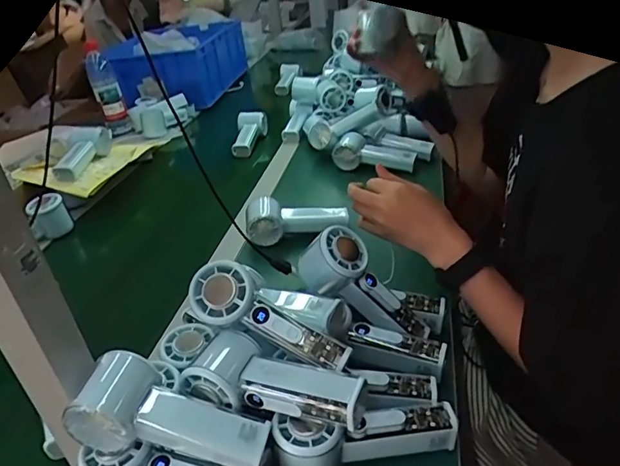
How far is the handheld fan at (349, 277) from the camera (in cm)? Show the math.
Edge pixels: (334, 225), (421, 338)
Physical size ≈ 15.1 cm
Apparent size = √((421 − 334)² + (338 − 225)²) = 143 px
Focal length ≈ 490 px
Depth = focal length × physical size ÷ apparent size = 490 × 15.1 ÷ 143 = 51.7 cm
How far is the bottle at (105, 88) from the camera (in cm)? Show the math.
Edge pixels: (91, 50), (124, 134)
Physical size ≈ 22.4 cm
Apparent size = √((124 − 91)² + (134 − 50)²) = 90 px
Depth = focal length × physical size ÷ apparent size = 490 × 22.4 ÷ 90 = 122.0 cm
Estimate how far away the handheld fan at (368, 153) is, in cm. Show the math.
Edge pixels: (331, 151), (416, 154)
Physical size ≈ 16.1 cm
Apparent size = √((416 − 331)² + (154 − 151)²) = 85 px
Depth = focal length × physical size ÷ apparent size = 490 × 16.1 ÷ 85 = 92.8 cm
